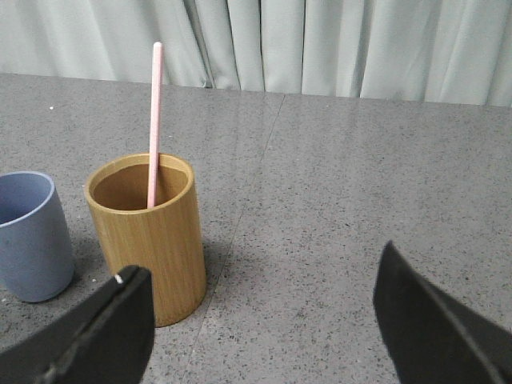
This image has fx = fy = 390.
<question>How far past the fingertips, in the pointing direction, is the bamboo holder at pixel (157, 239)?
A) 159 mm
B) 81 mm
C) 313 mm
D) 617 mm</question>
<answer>A</answer>
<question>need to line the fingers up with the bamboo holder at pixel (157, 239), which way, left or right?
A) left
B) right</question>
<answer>A</answer>
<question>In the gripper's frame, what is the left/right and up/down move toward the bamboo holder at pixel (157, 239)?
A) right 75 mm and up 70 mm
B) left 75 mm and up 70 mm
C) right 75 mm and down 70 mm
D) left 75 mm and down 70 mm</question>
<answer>D</answer>
